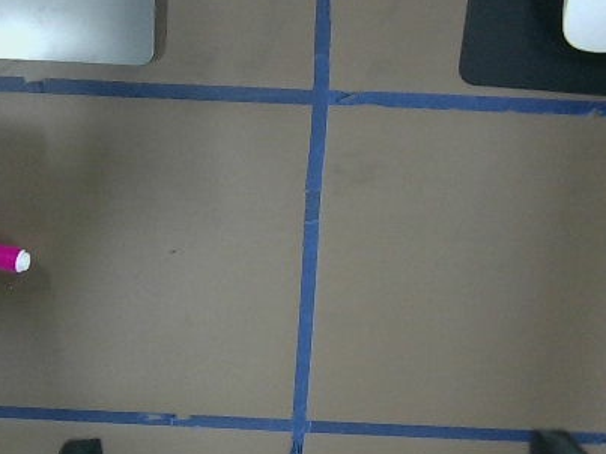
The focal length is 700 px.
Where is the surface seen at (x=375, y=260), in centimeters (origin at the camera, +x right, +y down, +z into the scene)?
(4.9, 2.3, 48.0)

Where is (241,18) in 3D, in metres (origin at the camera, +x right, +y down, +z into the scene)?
(-0.039, -0.130, 0.428)

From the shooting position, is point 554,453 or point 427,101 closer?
point 554,453

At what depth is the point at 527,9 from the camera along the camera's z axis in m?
0.435

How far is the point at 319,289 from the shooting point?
19.05 inches

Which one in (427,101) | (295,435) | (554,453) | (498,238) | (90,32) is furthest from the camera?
(295,435)

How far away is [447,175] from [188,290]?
192mm

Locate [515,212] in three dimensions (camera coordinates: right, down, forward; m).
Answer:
(0.141, -0.010, 0.473)

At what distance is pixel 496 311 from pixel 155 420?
0.839 ft

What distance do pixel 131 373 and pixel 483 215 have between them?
10.60 inches

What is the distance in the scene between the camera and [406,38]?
43.7 cm

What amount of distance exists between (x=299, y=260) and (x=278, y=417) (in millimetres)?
121

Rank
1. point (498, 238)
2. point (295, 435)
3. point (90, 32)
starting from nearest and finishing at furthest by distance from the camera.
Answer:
point (90, 32), point (498, 238), point (295, 435)

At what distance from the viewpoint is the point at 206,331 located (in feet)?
1.607

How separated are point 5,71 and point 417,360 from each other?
0.340 metres

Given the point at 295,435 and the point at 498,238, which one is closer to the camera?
the point at 498,238

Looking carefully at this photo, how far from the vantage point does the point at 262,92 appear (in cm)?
44.2

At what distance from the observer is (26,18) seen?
0.417 m

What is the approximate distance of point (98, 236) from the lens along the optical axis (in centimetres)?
46.6

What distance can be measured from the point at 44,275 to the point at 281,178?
0.582 ft

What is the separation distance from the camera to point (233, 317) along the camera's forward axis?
0.488m

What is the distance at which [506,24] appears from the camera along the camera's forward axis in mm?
437
